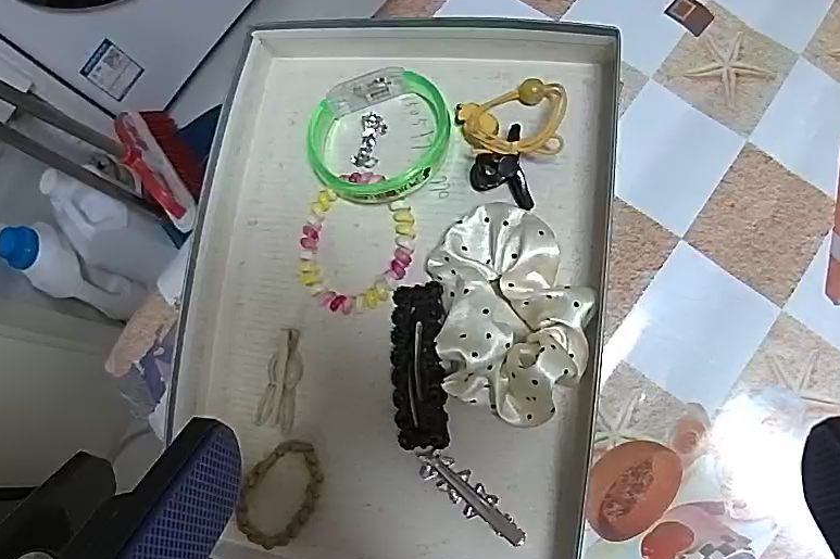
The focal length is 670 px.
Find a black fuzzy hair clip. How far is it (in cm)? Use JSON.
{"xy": [418, 397], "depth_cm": 30.6}
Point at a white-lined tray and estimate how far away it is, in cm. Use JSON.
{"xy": [383, 540], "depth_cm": 30.4}
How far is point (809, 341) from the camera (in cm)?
31.1
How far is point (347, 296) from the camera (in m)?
0.33
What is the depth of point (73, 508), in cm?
11.0
